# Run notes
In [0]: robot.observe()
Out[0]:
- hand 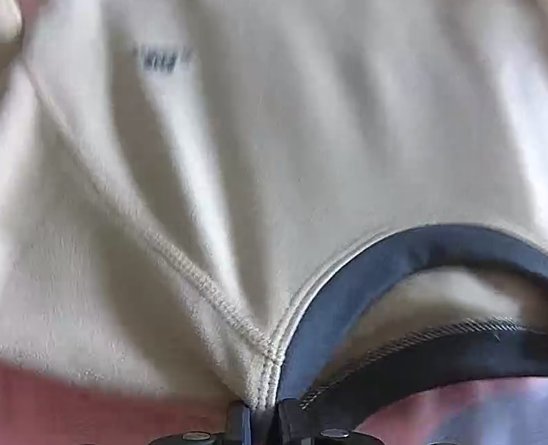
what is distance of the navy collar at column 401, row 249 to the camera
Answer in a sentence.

I'd estimate 18.9cm.

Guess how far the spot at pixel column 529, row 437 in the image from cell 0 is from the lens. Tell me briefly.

Roughly 17.5cm from the viewpoint.

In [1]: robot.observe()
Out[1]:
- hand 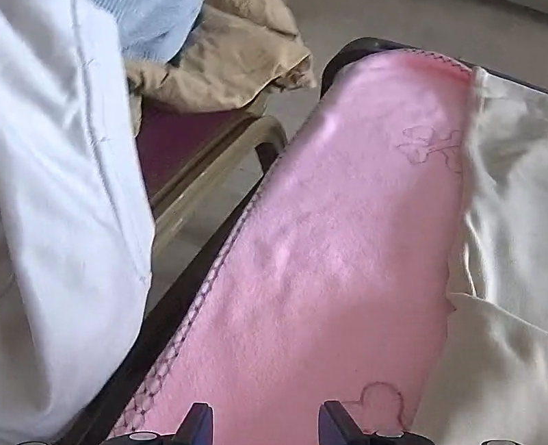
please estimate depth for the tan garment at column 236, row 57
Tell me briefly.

35.1cm or so.

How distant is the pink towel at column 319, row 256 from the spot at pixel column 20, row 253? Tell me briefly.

About 17.7cm.

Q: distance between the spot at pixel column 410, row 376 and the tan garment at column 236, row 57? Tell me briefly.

Approximately 24.2cm.

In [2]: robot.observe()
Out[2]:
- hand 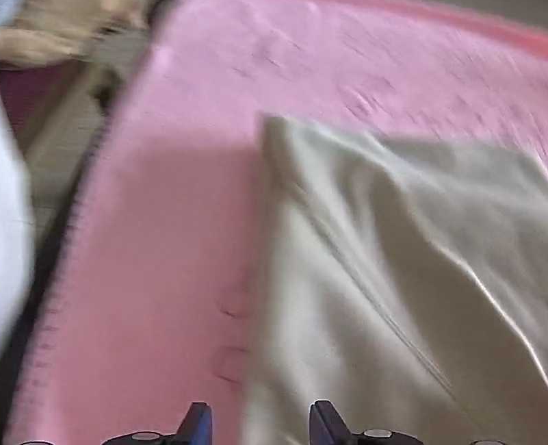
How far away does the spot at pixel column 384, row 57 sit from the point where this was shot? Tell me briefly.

About 45.5cm.

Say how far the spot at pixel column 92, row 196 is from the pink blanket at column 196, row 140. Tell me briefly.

About 8.4cm, straight-line.

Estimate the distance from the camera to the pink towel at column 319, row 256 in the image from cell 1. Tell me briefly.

Approximately 30.1cm.

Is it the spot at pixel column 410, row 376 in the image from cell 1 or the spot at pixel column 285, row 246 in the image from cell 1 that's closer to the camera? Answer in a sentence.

The spot at pixel column 410, row 376 in the image from cell 1 is closest.

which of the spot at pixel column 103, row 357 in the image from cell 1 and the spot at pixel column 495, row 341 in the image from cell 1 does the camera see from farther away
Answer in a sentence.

The spot at pixel column 495, row 341 in the image from cell 1, it's more distant.

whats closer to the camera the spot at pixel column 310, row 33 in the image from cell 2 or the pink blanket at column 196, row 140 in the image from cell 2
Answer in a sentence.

The pink blanket at column 196, row 140 in the image from cell 2 is closer to the camera.

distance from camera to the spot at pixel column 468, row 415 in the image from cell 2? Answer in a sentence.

The depth is 18.1cm.

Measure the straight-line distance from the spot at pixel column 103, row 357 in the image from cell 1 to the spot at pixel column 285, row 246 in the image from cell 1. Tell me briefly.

Close to 13.3cm.

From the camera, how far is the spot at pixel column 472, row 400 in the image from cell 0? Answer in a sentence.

The depth is 18.2cm.

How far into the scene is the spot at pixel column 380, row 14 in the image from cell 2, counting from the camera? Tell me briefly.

About 52.1cm.

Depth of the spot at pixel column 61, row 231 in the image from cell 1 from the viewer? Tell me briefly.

Somewhere near 18.5cm.

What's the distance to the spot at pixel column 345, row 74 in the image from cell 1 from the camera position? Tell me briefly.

Maybe 48.9cm.

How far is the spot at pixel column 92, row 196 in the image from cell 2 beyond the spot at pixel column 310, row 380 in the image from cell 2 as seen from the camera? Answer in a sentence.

It's 12.1cm deeper.

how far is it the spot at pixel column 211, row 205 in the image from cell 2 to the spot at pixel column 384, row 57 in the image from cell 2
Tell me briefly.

Approximately 25.0cm.

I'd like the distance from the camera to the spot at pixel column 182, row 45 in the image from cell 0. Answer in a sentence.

The depth is 25.2cm.

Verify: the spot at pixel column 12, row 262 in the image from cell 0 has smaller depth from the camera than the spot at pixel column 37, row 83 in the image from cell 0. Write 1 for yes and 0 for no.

1

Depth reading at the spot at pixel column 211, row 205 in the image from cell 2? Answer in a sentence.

The camera is 30.8cm from the spot at pixel column 211, row 205 in the image from cell 2.

